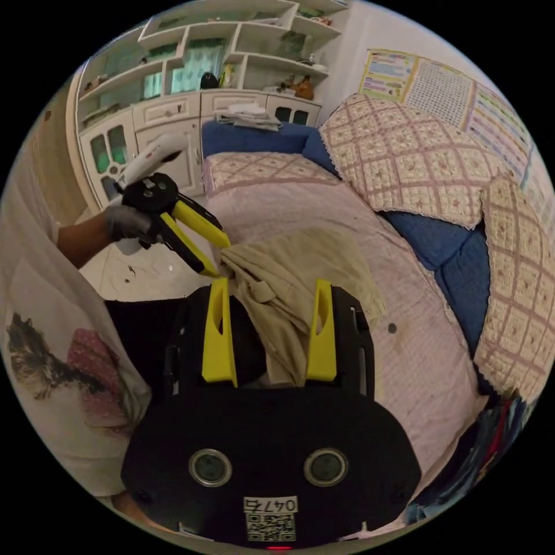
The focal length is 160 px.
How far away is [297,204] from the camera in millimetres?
538

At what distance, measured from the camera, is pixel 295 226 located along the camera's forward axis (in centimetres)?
46.7

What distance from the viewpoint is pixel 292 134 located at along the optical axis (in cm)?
82.4

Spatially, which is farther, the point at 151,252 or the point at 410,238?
the point at 151,252

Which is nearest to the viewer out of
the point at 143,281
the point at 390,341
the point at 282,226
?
the point at 390,341

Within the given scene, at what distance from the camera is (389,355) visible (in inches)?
11.96

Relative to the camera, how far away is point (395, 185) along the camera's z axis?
1.679 feet

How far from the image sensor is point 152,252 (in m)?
1.035

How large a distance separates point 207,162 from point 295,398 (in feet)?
3.702

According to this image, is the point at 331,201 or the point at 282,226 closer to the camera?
the point at 282,226

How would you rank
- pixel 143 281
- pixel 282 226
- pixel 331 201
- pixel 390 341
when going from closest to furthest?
pixel 390 341 → pixel 282 226 → pixel 331 201 → pixel 143 281

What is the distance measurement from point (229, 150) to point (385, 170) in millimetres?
892

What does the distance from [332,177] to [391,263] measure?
62.5 cm

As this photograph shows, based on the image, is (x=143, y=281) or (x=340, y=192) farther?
(x=143, y=281)

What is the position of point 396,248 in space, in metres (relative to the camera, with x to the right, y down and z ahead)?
(0.442, -0.117, 0.505)

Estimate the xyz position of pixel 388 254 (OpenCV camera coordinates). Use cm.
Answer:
(38.4, -9.2, 48.9)

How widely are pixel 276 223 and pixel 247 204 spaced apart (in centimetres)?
14.0

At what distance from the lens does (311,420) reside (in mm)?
40

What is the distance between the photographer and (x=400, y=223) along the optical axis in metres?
0.551

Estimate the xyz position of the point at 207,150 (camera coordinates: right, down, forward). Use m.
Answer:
(-0.445, -0.810, 0.755)

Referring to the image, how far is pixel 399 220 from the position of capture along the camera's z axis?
55.1 cm

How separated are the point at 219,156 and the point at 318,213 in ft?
2.440

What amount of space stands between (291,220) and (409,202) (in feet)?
1.670
